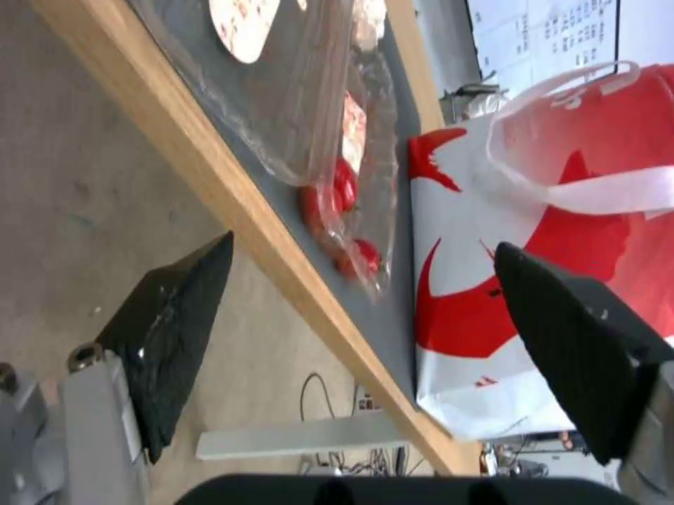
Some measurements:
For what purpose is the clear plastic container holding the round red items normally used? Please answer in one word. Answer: Packaging
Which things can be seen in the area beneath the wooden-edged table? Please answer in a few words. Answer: Floor, pale metal bar, dark cables
Compute the norm of the vector from the spot at 385,116 to the tray @ 316,104. (in cm) Say it as you would aloud. Answer: Eleven centimetres
How far do you reckon the spot at 317,101 is from the spot at 553,41 (cm)? Say it as you would aloud. Answer: Three hundred nineteen centimetres
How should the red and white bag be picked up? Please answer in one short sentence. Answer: It should be lifted gently by its pale strap.
Tell me if the spot at 230,370 is nearer to the camera than 140 centimetres. Answer: Yes
Say whether the spot at 553,41 sits closer to the lens than the spot at 317,101 does. Answer: No
